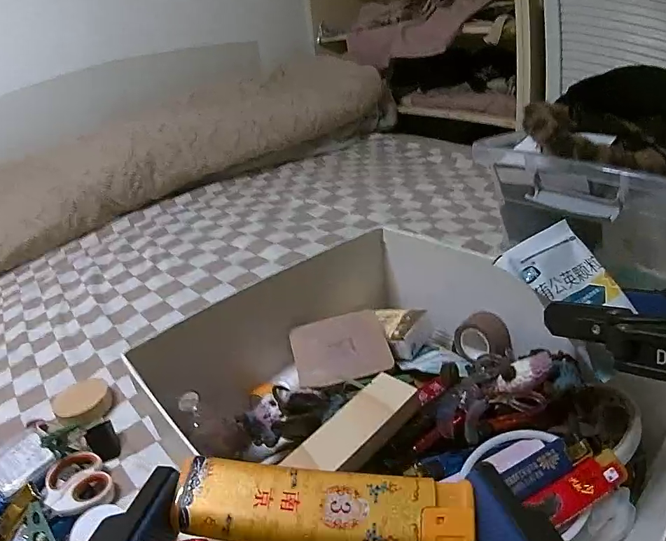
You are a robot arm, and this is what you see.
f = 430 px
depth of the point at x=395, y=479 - 4 inches.
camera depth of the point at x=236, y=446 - 10 inches.
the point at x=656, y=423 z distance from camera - 9 inches.
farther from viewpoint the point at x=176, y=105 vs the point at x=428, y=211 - The point at x=176, y=105.
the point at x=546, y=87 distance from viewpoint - 36 inches.
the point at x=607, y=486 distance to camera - 7 inches.
